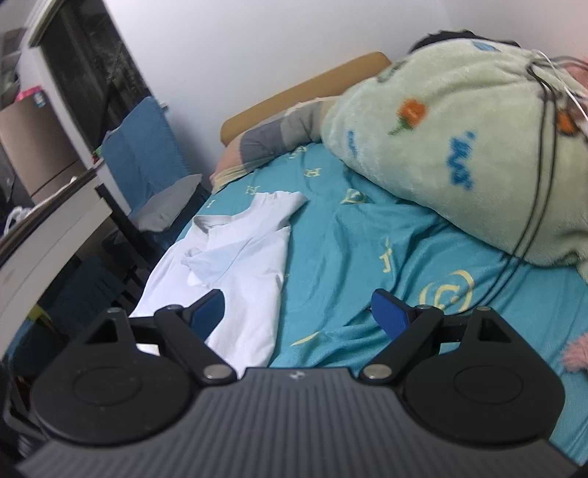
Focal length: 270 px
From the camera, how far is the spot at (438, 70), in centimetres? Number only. 27.8
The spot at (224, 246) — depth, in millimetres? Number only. 484
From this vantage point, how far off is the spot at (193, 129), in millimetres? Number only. 1356
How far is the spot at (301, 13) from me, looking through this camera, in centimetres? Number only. 92.4
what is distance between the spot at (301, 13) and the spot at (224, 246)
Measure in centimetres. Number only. 106.6
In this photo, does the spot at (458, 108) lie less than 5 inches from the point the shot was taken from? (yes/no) no
